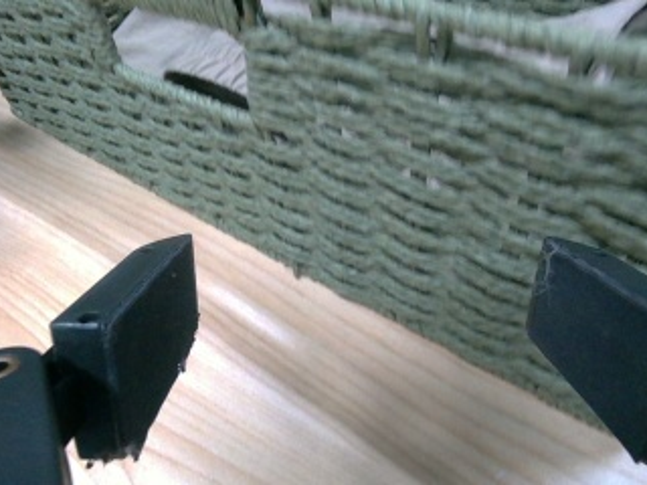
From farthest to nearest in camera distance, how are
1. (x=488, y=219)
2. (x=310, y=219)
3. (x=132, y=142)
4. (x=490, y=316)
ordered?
(x=132, y=142)
(x=310, y=219)
(x=490, y=316)
(x=488, y=219)

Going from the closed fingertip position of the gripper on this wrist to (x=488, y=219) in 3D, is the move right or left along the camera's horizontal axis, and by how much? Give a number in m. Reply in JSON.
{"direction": "right", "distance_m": 0.036}

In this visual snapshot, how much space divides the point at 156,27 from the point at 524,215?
26.2cm

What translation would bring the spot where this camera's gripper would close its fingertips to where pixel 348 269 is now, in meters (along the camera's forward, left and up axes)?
(0.058, -0.002, -0.004)

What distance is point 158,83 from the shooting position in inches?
6.79

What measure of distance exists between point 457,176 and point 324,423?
9.6 cm

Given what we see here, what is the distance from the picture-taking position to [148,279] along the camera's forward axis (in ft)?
0.237

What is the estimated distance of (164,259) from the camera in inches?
3.11

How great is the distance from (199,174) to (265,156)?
50 millimetres

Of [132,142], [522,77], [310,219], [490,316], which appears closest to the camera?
[522,77]

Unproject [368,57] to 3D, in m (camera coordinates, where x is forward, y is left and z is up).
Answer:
(0.107, -0.011, 0.045)

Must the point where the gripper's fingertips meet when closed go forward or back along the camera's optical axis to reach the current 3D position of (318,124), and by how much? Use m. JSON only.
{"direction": "forward", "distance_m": 0.019}

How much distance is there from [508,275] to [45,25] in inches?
8.59

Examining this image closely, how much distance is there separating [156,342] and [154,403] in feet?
0.033

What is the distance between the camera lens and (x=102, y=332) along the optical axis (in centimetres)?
6.0

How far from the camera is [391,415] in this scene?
0.506ft

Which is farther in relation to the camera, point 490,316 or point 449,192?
point 490,316

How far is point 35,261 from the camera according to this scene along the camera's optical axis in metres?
0.209

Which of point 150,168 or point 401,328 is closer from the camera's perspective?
point 401,328

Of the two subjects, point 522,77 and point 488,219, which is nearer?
point 522,77

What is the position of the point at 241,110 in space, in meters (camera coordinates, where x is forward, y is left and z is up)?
(0.152, 0.028, 0.046)

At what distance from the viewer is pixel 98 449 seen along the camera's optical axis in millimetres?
64

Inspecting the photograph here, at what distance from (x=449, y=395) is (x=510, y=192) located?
0.274 ft

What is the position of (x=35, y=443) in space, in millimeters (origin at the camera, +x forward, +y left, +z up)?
(46, 30, -21)

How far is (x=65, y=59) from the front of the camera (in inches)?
7.95

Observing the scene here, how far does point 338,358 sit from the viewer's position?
6.66 inches

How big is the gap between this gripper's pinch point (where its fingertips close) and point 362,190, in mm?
34
